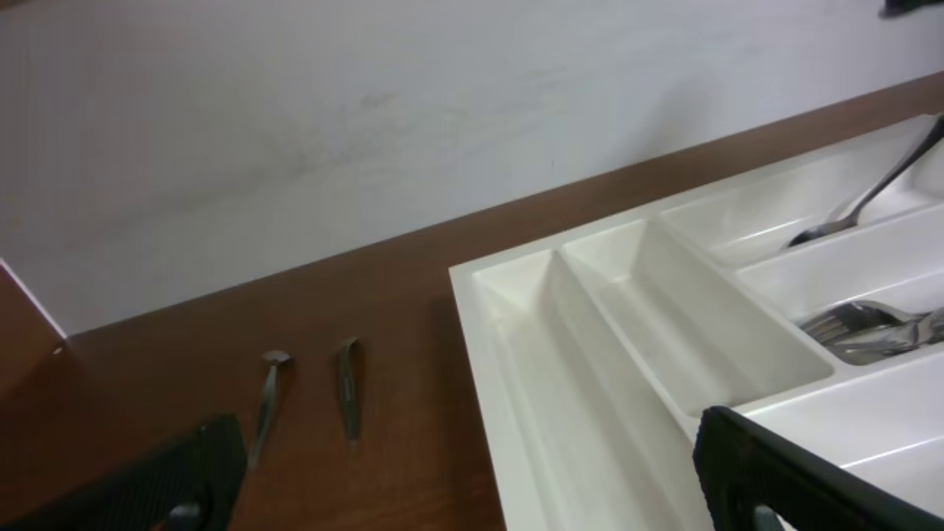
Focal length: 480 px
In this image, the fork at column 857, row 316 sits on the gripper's right.
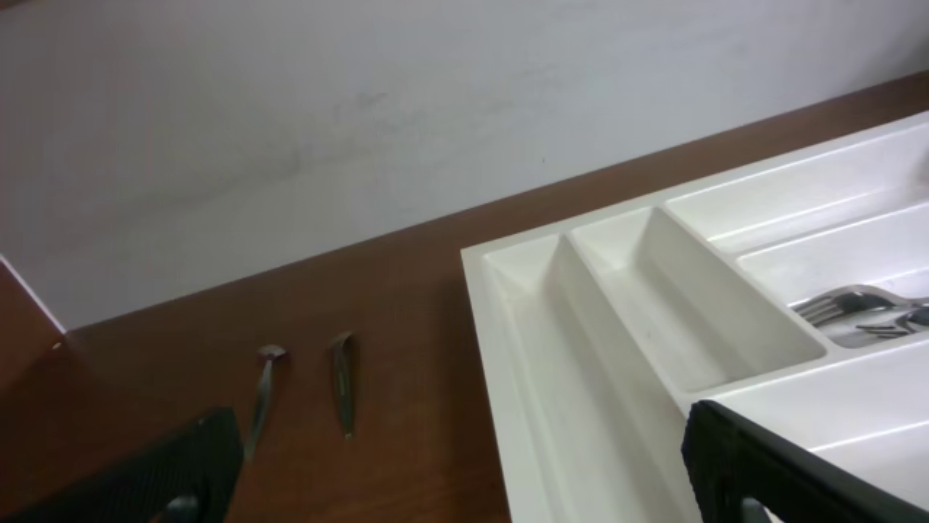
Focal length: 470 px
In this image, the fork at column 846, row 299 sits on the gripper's right.
